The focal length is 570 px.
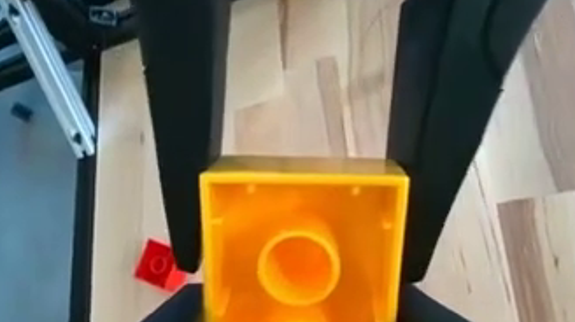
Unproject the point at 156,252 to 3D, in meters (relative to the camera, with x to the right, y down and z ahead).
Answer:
(-0.098, 0.069, 0.414)

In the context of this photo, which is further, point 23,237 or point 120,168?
point 23,237

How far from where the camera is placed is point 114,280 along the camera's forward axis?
0.446 metres

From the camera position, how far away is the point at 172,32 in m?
0.089

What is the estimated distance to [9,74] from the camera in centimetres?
57.3

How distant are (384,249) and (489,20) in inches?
1.49

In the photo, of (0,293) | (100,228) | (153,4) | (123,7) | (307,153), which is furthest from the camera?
(0,293)

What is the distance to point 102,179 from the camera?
1.611 ft

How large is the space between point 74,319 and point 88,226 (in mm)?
80

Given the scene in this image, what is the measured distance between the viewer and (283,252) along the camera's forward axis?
0.094 metres

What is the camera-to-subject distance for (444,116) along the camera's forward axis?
0.304ft

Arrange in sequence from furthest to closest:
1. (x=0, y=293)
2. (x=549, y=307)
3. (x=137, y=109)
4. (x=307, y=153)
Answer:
(x=0, y=293)
(x=137, y=109)
(x=307, y=153)
(x=549, y=307)

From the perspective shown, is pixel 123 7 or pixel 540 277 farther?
pixel 123 7

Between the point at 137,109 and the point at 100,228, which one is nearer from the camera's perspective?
the point at 100,228

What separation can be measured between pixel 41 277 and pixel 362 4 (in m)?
1.433

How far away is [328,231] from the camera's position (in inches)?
3.61

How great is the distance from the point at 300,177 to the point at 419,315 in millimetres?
29

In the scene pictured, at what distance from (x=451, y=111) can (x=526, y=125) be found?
30.4cm

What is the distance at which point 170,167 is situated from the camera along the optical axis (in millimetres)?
94

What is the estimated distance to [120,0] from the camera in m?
0.543

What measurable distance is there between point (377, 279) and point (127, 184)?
41.4 cm

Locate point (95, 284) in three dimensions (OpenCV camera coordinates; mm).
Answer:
(-159, 102, 453)

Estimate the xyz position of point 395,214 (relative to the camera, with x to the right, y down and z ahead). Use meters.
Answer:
(0.016, 0.008, 0.090)
